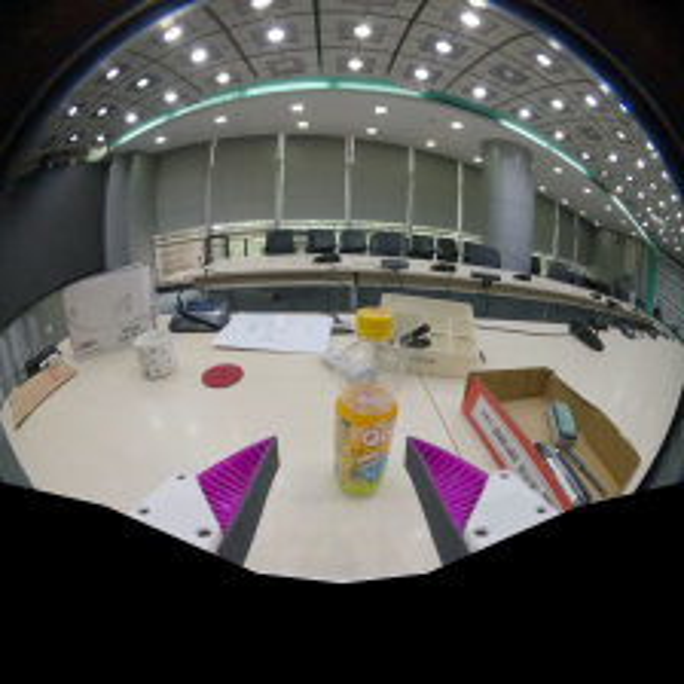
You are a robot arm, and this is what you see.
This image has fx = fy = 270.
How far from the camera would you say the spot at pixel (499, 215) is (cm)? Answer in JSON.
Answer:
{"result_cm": 343.4}
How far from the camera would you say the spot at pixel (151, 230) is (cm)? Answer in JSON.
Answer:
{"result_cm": 385.4}
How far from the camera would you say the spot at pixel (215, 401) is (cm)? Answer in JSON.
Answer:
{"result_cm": 42.7}
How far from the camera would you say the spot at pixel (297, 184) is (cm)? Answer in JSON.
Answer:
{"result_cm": 454.3}
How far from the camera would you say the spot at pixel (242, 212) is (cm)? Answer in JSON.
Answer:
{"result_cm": 451.6}
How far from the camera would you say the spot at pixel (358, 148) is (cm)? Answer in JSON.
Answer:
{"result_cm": 443.7}
